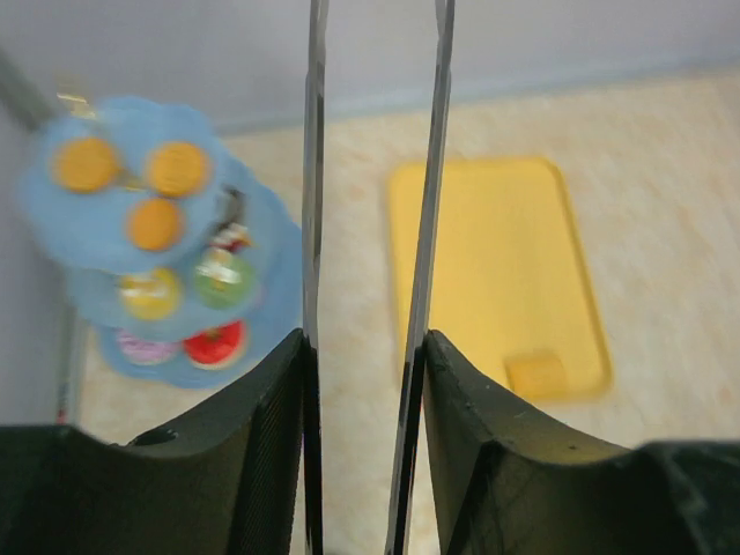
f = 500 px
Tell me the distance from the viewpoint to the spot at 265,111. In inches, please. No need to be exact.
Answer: 27
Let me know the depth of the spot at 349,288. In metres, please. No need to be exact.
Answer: 0.58
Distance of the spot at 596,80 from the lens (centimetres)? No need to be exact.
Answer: 70
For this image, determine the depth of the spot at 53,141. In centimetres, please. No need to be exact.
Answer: 39
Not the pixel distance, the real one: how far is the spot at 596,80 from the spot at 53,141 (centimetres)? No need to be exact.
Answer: 67
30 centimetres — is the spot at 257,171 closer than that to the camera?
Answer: no
